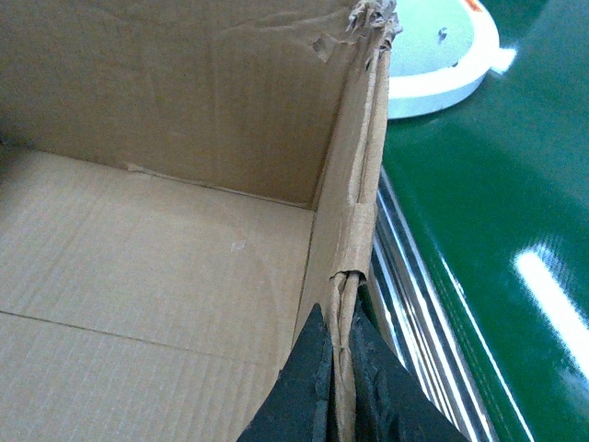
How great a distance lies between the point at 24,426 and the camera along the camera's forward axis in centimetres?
21.9

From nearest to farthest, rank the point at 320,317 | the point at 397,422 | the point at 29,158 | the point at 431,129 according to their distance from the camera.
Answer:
1. the point at 397,422
2. the point at 320,317
3. the point at 29,158
4. the point at 431,129

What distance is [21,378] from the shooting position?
23.4 centimetres

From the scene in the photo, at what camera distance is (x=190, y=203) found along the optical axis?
1.057ft

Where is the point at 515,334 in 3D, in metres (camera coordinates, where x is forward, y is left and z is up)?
(0.332, -0.195, -0.096)

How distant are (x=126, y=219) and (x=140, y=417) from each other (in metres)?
0.156

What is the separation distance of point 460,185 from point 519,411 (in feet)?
0.815

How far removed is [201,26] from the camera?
21.1 cm

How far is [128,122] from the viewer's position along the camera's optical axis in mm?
281

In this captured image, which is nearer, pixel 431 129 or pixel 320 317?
pixel 320 317

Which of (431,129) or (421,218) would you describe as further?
(431,129)

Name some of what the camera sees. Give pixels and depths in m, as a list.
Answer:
- box (139, 250): 0.294 m

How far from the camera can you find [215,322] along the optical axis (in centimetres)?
26.7

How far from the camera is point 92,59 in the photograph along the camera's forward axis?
0.240 m

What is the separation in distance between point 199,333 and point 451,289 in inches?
9.30

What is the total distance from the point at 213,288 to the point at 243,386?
0.248ft

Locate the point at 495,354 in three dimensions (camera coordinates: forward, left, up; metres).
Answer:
(0.318, -0.169, -0.110)

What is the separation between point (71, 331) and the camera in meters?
0.253
